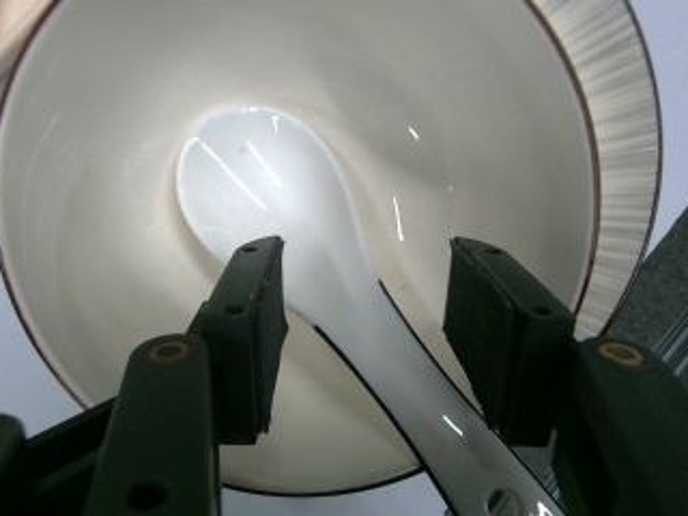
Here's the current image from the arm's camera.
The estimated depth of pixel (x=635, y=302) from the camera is 36 inches.
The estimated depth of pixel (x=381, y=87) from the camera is 6 inches.
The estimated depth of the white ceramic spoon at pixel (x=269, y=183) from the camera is 6 inches.
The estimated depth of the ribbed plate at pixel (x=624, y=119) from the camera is 6 inches.
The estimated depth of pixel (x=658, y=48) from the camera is 7 inches.
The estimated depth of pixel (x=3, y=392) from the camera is 6 inches.
